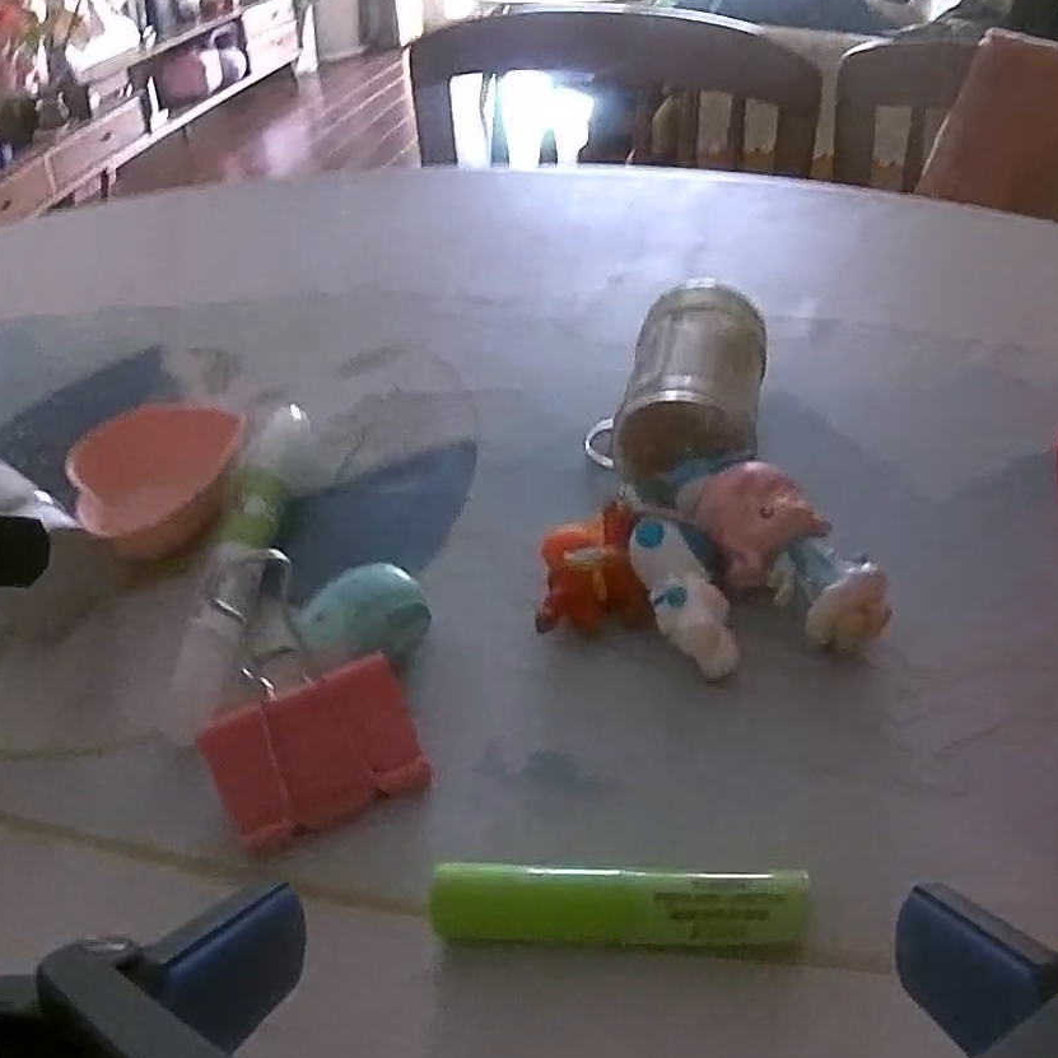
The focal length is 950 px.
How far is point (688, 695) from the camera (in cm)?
23.4
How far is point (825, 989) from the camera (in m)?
0.181
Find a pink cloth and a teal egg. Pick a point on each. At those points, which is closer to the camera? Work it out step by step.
Pink cloth: pixel (1031, 138), depth ≈ 73.2 cm
Teal egg: pixel (373, 609), depth ≈ 23.1 cm
Compare the depths: 23.1 < 73.2
Closer: teal egg
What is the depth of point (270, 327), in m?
0.379
